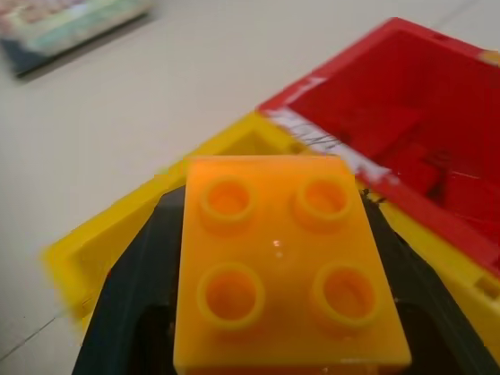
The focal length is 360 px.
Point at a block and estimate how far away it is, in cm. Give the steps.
Pixel: (284, 292)
Endpoints: (180, 264), (381, 264)
Span in pixels = 381 − 180 = 201 px
Physical span ≈ 3.5 cm
Depth = focal length × physical span / span in pixels = 360 × 3.5 / 201 = 6.3 cm
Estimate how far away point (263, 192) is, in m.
0.069
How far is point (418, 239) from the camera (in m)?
0.132
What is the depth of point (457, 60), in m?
0.196
